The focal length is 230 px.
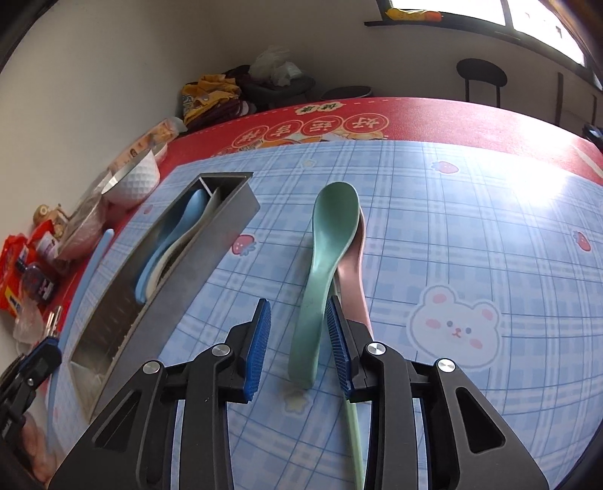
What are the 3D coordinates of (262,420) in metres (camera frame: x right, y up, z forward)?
(-0.021, -0.104, 0.114)

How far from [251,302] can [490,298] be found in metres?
0.17

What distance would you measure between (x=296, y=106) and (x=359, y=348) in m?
0.51

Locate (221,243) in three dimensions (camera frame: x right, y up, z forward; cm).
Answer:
(-6.9, 0.6, 20.4)

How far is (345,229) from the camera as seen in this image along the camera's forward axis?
0.522 feet

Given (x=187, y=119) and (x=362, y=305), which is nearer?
(x=362, y=305)

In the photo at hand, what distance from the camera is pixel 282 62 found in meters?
0.76

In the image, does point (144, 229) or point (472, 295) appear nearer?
point (472, 295)

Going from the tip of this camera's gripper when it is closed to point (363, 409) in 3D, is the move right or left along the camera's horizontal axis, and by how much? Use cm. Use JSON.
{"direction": "right", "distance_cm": 3.6}

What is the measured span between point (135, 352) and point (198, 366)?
0.399ft

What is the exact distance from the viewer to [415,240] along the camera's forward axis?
0.526ft

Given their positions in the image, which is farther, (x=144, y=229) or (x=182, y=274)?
(x=144, y=229)

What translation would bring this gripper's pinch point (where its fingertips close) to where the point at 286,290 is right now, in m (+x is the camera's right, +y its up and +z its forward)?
(-0.009, 0.008, 0.040)

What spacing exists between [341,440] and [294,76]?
107.5 centimetres

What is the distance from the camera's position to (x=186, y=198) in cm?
24.5

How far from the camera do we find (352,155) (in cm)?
25.5

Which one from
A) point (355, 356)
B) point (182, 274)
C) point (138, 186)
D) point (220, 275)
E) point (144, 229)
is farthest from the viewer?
point (138, 186)

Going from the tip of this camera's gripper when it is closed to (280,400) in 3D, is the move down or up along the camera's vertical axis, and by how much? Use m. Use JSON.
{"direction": "down", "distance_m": 0.054}

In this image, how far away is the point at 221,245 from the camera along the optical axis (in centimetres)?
20.4

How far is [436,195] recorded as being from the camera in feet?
0.59

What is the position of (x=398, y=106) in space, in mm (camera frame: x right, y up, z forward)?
(177, 249, 320)

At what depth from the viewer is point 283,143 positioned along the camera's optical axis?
330 mm

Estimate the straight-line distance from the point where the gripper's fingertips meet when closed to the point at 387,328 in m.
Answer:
0.06

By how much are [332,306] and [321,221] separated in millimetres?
78

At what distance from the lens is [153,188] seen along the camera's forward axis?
40.4cm

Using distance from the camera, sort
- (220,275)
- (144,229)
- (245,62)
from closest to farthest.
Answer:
(220,275) < (144,229) < (245,62)

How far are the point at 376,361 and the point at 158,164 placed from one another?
0.63 meters
